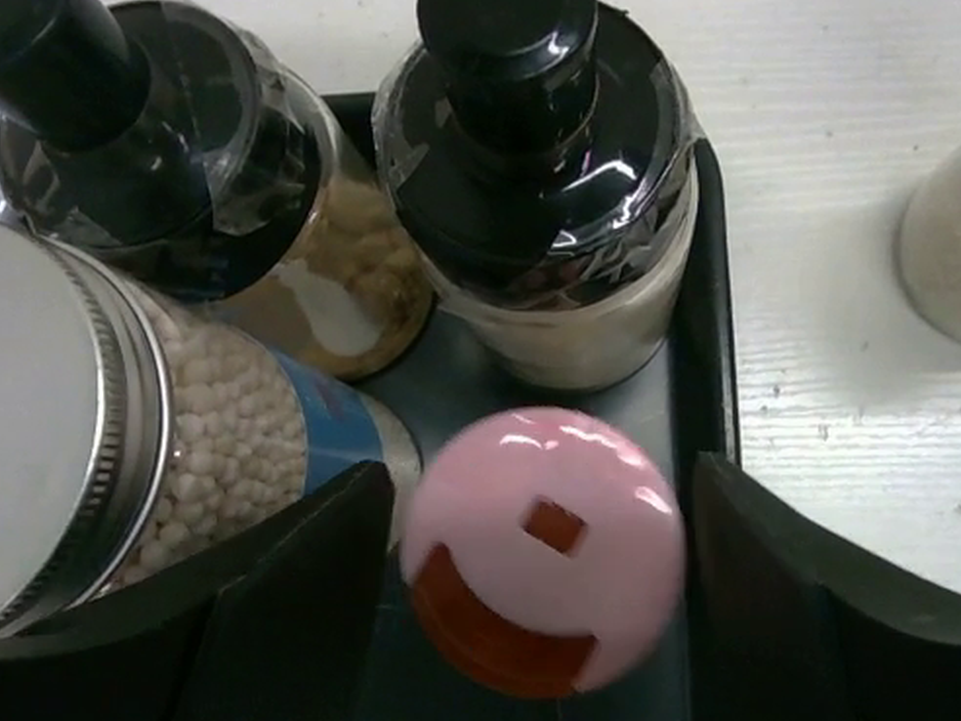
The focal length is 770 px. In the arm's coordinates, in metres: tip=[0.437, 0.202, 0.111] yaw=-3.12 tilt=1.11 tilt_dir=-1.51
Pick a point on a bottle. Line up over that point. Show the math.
Bottle: pixel (538, 129)
Going straight down, the gripper lands at: (540, 475)
Offset right in the picture ≈ 0.005 m
Offset up in the picture ≈ 0.048 m
Picture right, in the arm's axes = (cos(yaw), sin(yaw)) = (cos(-3.12), sin(-3.12)) = (-1.000, -0.022)
Picture up, in the arm's axes = (-sin(yaw), cos(yaw)) = (0.022, -1.000)
Move = offset right × picture right + offset up × picture up = 0.005 × (-1.000, -0.022) + 0.048 × (0.022, -1.000) = (-0.004, -0.048) m
Target = tip + move = (0.437, 0.202) + (-0.004, -0.048) = (0.433, 0.154) m
Length of the move = √((-0.004)² + (-0.048)²) = 0.048 m
Lined up already (within 0.02 m)? 0.048 ≥ 0.02, so no
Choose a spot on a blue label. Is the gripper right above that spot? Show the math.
Blue label: pixel (342, 436)
Going straight down, the gripper lands at: (540, 475)
Offset right in the picture ≈ -0.048 m
Offset up in the picture ≈ 0.011 m
Picture right, in the arm's axes = (cos(yaw), sin(yaw)) = (cos(-3.12), sin(-3.12)) = (-1.000, -0.022)
Picture up, in the arm's axes = (-sin(yaw), cos(yaw)) = (0.022, -1.000)
Move = offset right × picture right + offset up × picture up = -0.048 × (-1.000, -0.022) + 0.011 × (0.022, -1.000) = (0.048, -0.010) m
Target = tip + move = (0.437, 0.202) + (0.048, -0.010) = (0.485, 0.192) m
Length of the move = √(0.048² + (-0.010)²) = 0.049 m
Lined up (within 0.02 m)? 0.049 ≥ 0.02, so no
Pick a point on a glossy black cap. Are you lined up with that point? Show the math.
Glossy black cap: pixel (26, 36)
Going straight down, the gripper lands at: (540, 475)
Offset right in the picture ≈ -0.069 m
Offset up in the picture ≈ 0.059 m
Picture right, in the arm's axes = (cos(yaw), sin(yaw)) = (cos(-3.12), sin(-3.12)) = (-1.000, -0.022)
Picture up, in the arm's axes = (-sin(yaw), cos(yaw)) = (0.022, -1.000)
Move = offset right × picture right + offset up × picture up = -0.069 × (-1.000, -0.022) + 0.059 × (0.022, -1.000) = (0.070, -0.057) m
Target = tip + move = (0.437, 0.202) + (0.070, -0.057) = (0.507, 0.145) m
Length of the move = √(0.070² + (-0.057)²) = 0.090 m
Lined up (within 0.02 m)? 0.090 ≥ 0.02, so no
